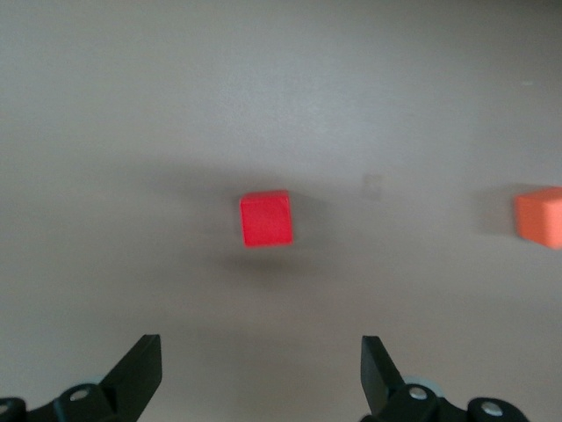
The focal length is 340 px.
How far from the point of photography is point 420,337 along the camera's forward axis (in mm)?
422

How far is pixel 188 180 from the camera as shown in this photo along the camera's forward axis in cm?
37.9

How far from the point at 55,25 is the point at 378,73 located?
1.098 feet

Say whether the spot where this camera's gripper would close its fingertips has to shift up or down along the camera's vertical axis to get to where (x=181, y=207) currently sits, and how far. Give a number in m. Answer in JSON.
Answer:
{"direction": "up", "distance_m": 0.071}

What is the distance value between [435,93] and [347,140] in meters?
0.106

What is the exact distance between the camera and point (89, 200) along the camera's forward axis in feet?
1.253

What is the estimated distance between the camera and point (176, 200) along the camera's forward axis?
0.383 meters

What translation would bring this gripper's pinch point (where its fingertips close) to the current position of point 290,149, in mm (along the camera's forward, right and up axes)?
(209, 17, 133)

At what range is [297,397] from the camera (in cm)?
43.8

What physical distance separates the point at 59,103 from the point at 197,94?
0.148 m

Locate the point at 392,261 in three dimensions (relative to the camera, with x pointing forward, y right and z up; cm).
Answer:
(40.1, 12.8, -5.5)

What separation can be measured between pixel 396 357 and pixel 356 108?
30.7cm

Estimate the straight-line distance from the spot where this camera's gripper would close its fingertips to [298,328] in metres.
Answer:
0.266

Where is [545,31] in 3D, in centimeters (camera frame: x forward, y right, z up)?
(35.0, 27.1, 19.0)

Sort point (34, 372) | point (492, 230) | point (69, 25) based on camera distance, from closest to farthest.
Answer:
point (69, 25), point (492, 230), point (34, 372)

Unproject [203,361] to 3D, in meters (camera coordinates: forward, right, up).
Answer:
(0.425, -0.101, -0.184)

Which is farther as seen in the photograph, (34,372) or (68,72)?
(34,372)

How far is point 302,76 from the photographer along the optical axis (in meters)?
0.357

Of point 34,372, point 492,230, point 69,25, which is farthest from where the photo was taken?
point 34,372

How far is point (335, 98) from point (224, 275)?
0.235m

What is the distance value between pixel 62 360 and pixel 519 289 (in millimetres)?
572

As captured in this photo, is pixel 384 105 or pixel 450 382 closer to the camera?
pixel 384 105

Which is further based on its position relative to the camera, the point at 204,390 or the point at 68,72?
the point at 204,390

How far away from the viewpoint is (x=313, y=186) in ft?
1.252

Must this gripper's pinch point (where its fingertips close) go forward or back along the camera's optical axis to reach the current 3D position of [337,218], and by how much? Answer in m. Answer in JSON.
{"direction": "forward", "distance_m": 0.225}

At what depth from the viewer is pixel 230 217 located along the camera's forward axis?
388mm

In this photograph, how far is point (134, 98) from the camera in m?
0.359
